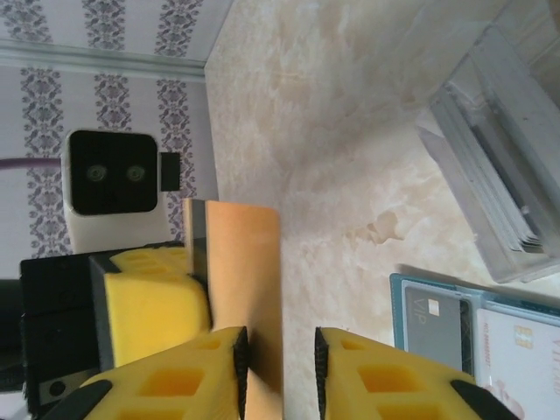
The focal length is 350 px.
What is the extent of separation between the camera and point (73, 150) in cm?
15.9

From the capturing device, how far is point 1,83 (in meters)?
0.684

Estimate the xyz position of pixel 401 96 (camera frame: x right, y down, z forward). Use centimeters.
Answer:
(9.7, -9.4, 27.4)

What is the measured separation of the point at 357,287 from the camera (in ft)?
1.136

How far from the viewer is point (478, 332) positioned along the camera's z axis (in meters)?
0.221

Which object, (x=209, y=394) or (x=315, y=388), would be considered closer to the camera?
(x=209, y=394)

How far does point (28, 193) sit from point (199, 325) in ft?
2.459

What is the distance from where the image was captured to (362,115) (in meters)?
0.319

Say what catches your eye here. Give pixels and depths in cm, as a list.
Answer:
- pale card [517, 350]: 19.6 cm
- grey card [437, 324]: 24.7 cm

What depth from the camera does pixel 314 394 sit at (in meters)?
0.443

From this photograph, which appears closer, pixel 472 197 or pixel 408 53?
pixel 472 197

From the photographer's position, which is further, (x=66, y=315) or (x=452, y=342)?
(x=452, y=342)

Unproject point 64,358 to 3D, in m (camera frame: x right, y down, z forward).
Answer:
(-0.097, 0.065, 0.153)

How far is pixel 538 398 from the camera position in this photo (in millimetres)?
188

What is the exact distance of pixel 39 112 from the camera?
707 mm

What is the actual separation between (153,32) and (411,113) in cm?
65.1

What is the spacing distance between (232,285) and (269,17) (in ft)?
1.582

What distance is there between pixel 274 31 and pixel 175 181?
0.362 metres
